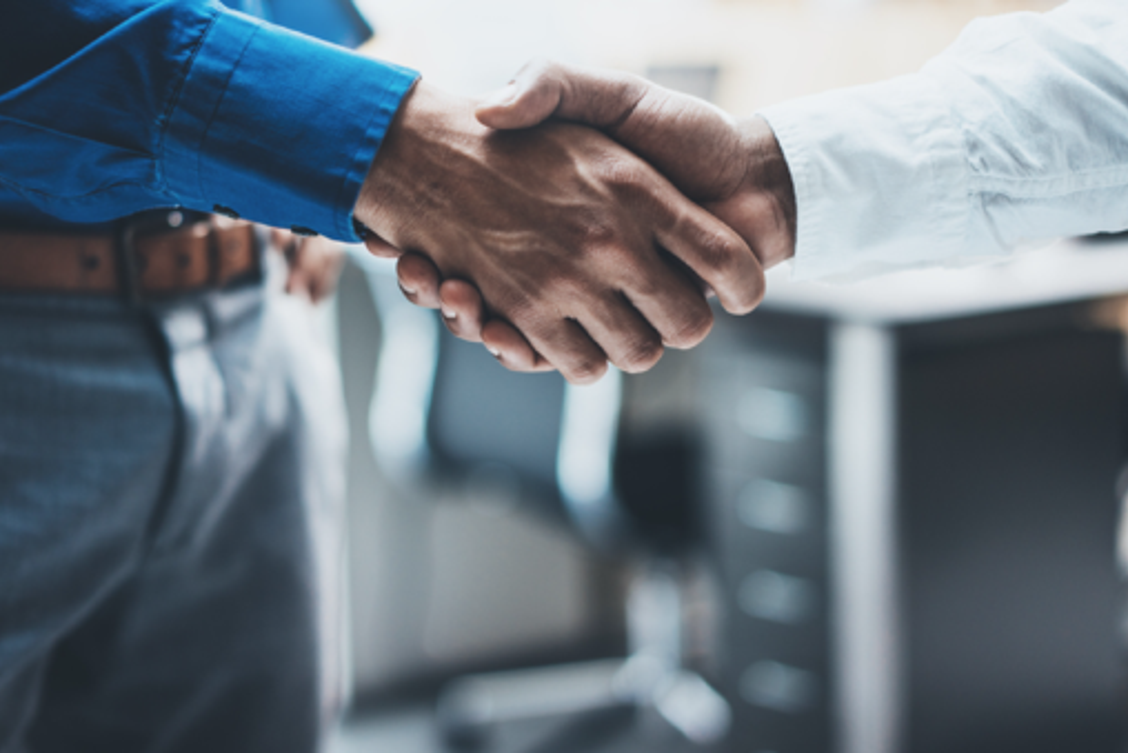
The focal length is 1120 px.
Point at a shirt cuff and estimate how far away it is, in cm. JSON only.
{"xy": [875, 178], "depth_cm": 53.2}
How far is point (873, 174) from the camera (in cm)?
53.2
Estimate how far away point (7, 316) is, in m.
0.516
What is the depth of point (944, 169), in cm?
53.0
